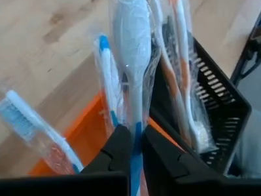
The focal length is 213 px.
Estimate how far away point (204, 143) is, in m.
0.236
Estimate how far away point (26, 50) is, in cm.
21.5
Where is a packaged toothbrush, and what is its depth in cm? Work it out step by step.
Pixel: (28, 122)
Endpoints: (25, 143), (45, 122)
Span in pixels = sqrt((45 - 25)**2 + (143 - 122)**2) = 29 px
Actual span ~ 1.8 cm
Distance = focal length * actual span / span in pixels = 213 * 1.8 / 29 = 13.2 cm
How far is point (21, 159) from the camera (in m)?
0.190
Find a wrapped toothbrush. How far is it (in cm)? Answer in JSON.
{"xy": [131, 28], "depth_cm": 9.4}
